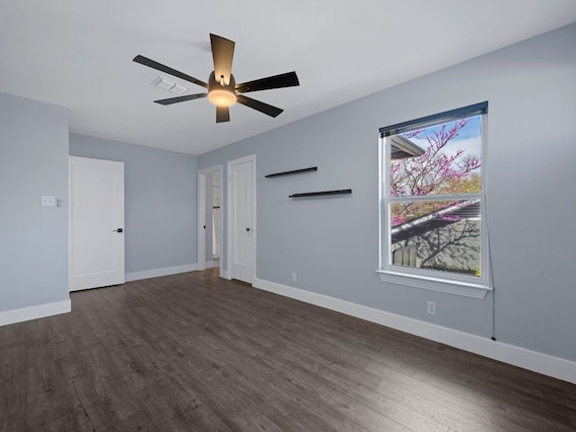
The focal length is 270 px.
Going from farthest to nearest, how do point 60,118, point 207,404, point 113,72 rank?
point 60,118, point 113,72, point 207,404

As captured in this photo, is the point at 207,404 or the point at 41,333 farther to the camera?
the point at 41,333

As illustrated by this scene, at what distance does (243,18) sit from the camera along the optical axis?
188 cm

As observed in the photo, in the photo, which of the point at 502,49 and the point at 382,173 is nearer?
the point at 502,49

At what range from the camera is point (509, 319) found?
224 centimetres

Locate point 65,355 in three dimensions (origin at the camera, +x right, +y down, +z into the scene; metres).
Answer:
(-2.00, 1.25, 2.35)

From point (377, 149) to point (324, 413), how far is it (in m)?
2.56

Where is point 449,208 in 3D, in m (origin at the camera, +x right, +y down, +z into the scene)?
(1.60, -0.08, 2.64)

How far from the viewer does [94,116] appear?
3690mm

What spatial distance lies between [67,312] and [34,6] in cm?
330

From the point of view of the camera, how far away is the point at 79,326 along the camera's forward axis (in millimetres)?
2976

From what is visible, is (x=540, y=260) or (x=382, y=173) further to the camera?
(x=382, y=173)

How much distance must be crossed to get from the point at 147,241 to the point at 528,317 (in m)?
5.70

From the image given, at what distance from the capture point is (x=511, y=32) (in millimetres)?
2079

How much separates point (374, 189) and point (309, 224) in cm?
107

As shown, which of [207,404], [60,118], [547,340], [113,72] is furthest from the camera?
[60,118]

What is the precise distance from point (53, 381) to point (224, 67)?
2.65 m

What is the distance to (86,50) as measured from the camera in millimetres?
2219

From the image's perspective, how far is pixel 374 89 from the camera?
299 cm

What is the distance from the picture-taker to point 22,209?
10.3 ft

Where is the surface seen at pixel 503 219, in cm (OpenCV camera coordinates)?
(183, 3, 228)

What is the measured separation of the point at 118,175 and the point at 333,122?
389 centimetres

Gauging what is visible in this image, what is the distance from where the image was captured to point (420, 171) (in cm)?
285
